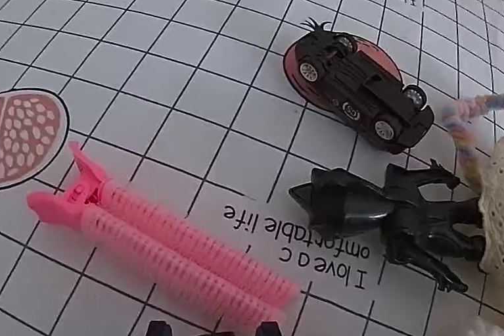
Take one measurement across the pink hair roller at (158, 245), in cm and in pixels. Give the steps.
Actual size ≈ 9.9 cm
Edges: (69, 188), (274, 320)
Size in pixels = √((274 - 69)² + (320 - 188)²) = 244 px
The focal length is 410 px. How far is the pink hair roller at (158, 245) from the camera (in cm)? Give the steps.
Depth = focal length · actual size / size in pixels = 410 · 9.9 / 244 = 16.6 cm
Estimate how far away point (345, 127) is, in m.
0.20
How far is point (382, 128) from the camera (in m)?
0.18
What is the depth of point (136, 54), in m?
0.21
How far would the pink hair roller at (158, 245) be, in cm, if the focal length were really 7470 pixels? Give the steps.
Depth = focal length · actual size / size in pixels = 7470 · 9.9 / 244 = 303.1 cm
